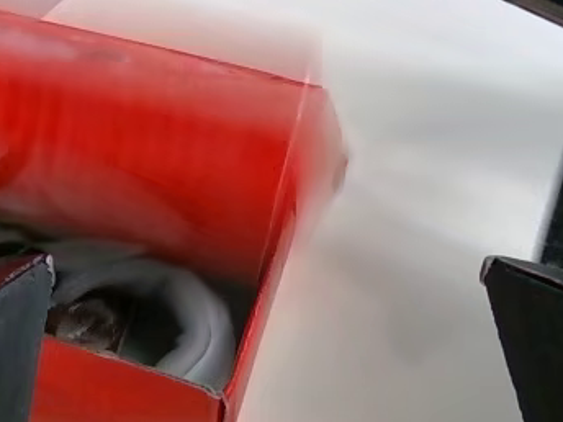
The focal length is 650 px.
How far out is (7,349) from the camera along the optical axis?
0.254 ft

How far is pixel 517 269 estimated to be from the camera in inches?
3.87

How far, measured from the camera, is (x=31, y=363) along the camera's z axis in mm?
88

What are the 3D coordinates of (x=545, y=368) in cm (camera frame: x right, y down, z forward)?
(3.5, 2.1, 8.9)

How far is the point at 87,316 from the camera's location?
22.0 centimetres

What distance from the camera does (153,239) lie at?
0.238 meters

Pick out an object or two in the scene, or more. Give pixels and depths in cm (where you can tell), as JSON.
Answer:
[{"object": "lid", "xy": [23, 116]}, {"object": "pale shoes", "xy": [138, 303], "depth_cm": 22.8}]

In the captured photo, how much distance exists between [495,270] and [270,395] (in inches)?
5.68

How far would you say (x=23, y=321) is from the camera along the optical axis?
0.282 ft

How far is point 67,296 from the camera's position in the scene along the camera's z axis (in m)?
0.223

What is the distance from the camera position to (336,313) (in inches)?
10.45

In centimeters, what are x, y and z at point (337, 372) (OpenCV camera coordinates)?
(2.0, 6.1, 24.5)
